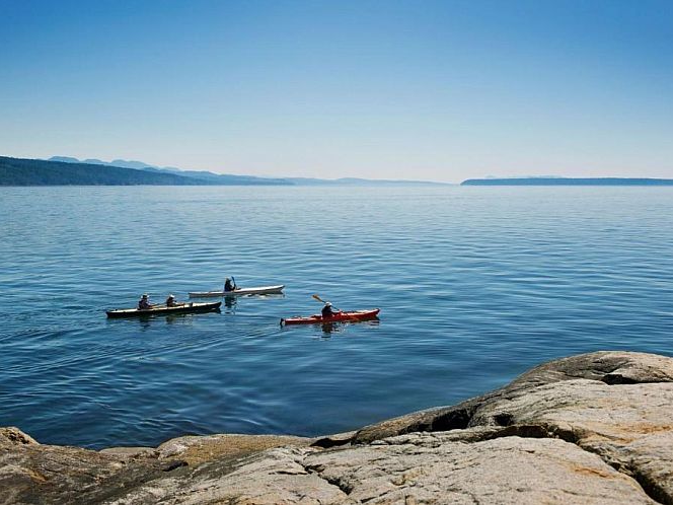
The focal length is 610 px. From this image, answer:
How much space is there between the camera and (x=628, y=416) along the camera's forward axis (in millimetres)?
10153

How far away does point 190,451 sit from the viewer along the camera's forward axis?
17485mm

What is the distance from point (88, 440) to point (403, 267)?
43.8 meters

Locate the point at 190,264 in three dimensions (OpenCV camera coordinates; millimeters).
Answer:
(-15857, 1272, 66303)

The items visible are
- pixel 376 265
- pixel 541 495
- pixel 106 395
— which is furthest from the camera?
pixel 376 265

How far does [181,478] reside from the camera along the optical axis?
42.6ft

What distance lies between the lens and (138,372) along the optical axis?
1203 inches

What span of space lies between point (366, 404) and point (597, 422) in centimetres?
1639

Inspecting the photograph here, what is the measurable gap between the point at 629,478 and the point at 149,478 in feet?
32.4

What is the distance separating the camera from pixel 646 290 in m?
48.8

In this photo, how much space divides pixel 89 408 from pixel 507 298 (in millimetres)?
31305

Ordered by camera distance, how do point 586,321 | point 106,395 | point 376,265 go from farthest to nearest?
1. point 376,265
2. point 586,321
3. point 106,395

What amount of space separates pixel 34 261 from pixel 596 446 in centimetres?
6815

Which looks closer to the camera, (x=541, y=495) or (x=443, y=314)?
(x=541, y=495)

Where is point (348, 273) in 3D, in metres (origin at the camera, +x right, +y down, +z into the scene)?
(1.14, 2.04, 59.55)

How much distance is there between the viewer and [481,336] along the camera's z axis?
118 feet

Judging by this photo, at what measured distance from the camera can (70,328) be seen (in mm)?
38941

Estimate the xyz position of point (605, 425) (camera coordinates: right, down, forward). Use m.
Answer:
(4.40, 2.82, 9.87)

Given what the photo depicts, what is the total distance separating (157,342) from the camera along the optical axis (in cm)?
3683

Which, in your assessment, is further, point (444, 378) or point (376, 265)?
point (376, 265)

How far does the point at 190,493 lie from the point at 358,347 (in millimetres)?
24613

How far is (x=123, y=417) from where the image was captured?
24378 mm

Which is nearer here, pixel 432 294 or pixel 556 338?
pixel 556 338
